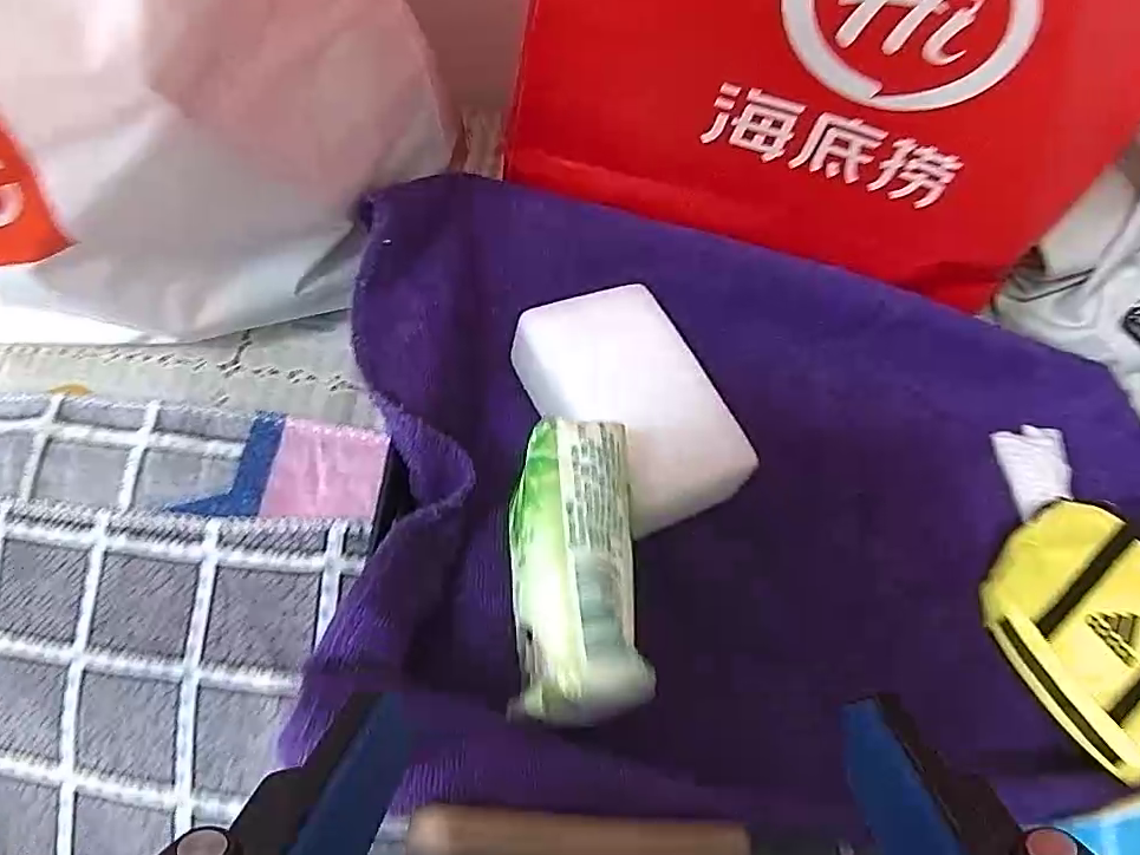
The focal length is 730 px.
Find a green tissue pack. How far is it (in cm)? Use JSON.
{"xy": [580, 572], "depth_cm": 17.5}
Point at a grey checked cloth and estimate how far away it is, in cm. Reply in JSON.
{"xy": [49, 613], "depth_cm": 18.0}
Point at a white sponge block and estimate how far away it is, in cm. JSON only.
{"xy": [627, 400], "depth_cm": 22.8}
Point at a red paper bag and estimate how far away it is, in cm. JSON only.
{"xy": [875, 11], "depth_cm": 17.6}
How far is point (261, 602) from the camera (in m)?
0.204
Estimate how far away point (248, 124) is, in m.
0.149
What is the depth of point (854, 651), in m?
0.246
